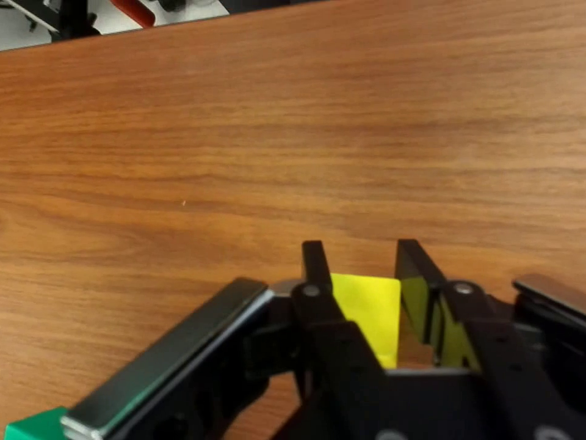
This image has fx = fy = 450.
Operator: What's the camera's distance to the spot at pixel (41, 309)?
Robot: 27.1 centimetres.
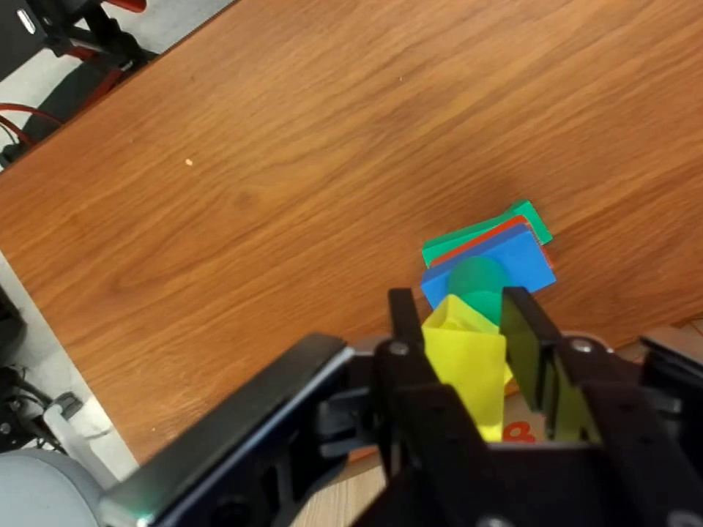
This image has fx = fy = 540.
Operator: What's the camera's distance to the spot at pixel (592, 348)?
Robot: 12.6 centimetres.
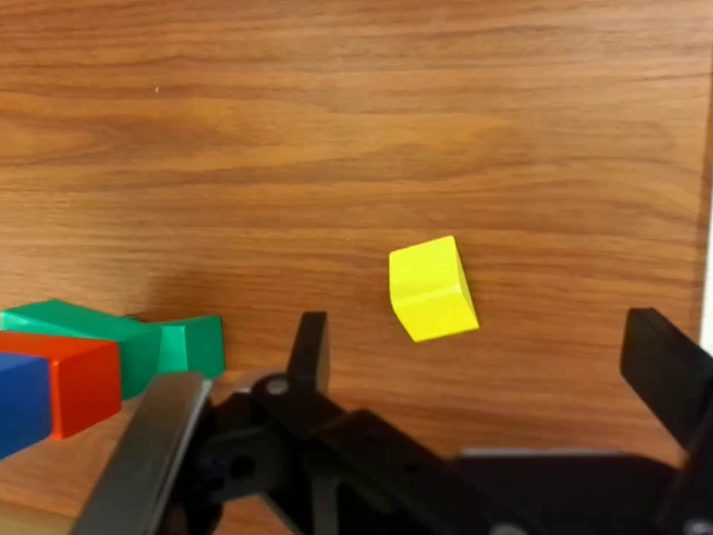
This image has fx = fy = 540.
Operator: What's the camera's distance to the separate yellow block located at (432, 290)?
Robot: 21.1 centimetres.
